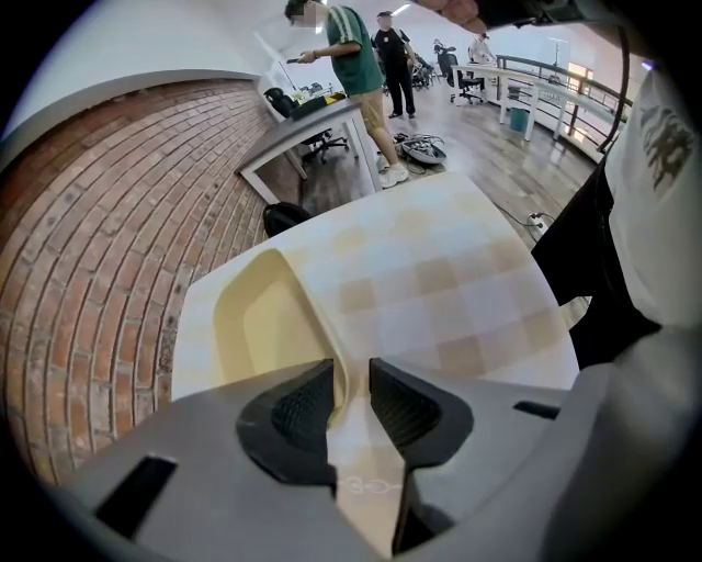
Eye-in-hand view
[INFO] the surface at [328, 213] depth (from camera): 232 millimeters.
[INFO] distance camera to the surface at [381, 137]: 1140 millimeters.
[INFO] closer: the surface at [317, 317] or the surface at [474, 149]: The surface at [317, 317].
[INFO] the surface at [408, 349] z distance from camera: 125 millimeters.
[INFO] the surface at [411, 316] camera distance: 135 millimeters.
